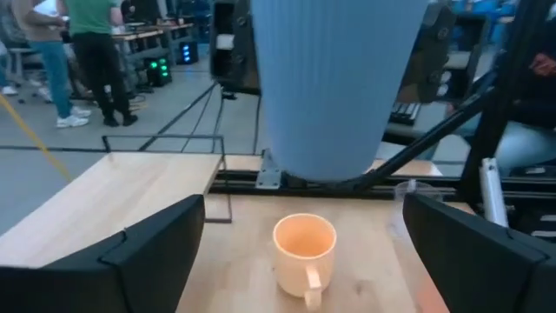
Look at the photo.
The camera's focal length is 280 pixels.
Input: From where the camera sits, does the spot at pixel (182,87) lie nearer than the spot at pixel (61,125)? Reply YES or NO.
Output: NO.
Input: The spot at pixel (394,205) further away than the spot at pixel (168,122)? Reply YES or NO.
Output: NO.
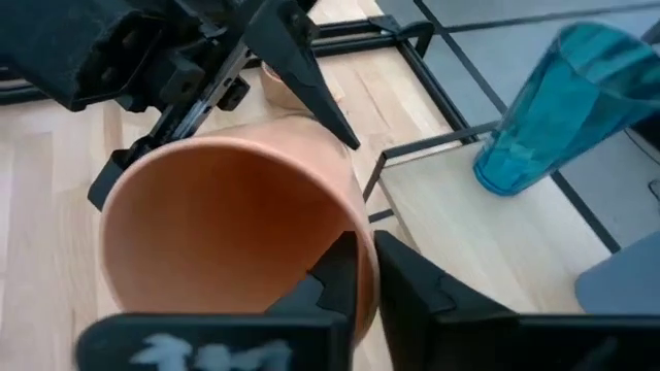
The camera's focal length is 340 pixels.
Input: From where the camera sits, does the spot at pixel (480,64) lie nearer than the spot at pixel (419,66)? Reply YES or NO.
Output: NO.
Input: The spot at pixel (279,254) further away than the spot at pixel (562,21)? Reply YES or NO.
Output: NO.
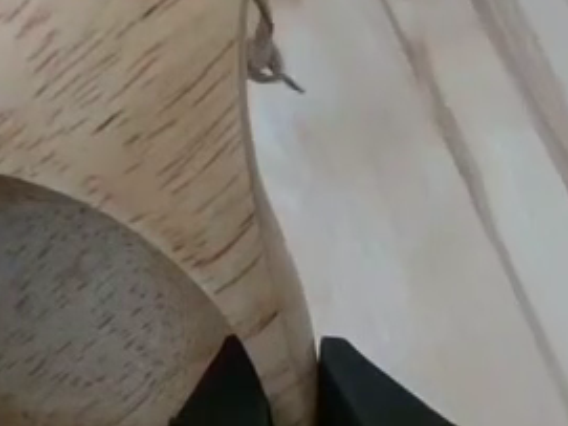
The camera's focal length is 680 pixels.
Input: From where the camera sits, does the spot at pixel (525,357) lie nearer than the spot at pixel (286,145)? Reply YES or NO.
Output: YES.
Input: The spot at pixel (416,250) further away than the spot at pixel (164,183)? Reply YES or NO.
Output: YES.
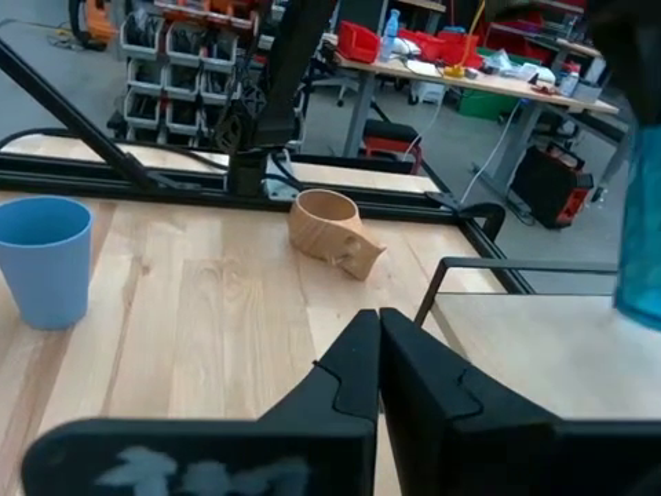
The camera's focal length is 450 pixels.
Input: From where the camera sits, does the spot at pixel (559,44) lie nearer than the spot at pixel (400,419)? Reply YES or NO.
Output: NO.
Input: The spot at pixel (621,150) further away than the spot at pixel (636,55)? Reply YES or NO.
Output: YES.
